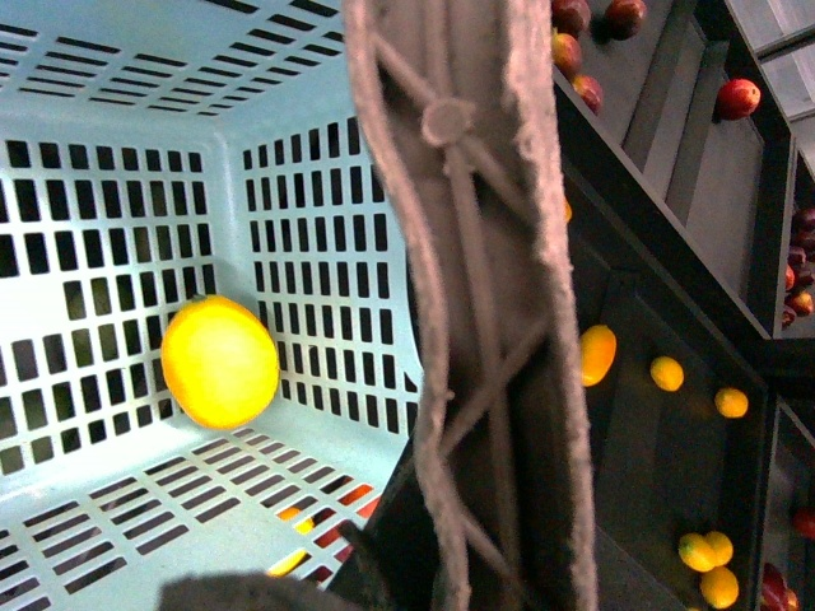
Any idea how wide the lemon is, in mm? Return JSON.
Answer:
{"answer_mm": 65}
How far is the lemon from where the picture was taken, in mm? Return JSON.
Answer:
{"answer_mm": 288}
